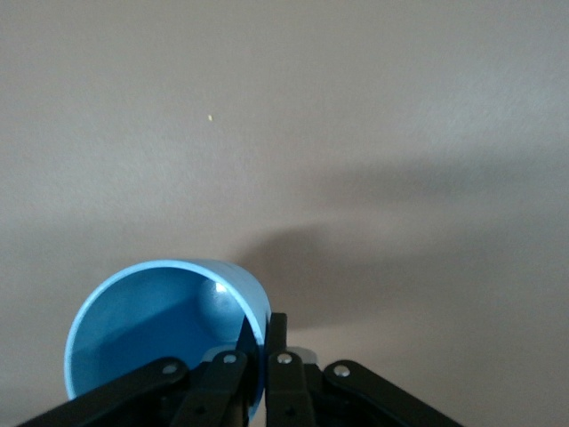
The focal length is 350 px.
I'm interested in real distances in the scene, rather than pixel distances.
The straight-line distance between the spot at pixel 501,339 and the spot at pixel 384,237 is 12.2 centimeters.
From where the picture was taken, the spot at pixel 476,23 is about 23.7 centimeters away.
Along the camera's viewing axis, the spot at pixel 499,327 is 26.2 centimeters out.
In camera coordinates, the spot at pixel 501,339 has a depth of 26.3 centimeters.
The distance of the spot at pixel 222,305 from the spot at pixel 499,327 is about 21.0 centimeters.
